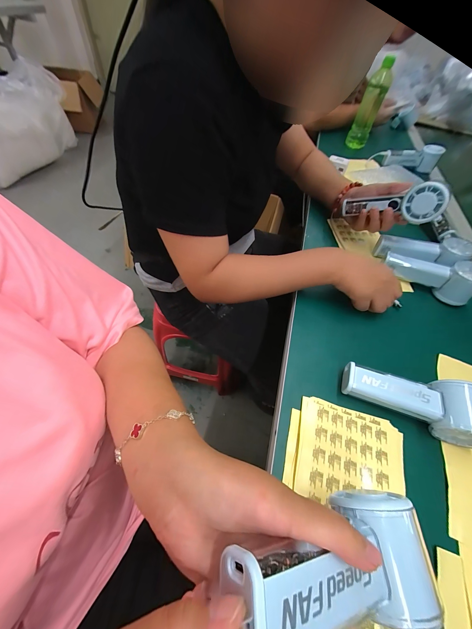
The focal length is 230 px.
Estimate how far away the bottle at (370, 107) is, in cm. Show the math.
Edges: (393, 54), (351, 149)
Physical span ≈ 32.0 cm
Span in pixels = √((393 - 351)² + (149 - 54)²) = 104 px
Depth = focal length × physical span / span in pixels = 230 × 32.0 / 104 = 70.8 cm
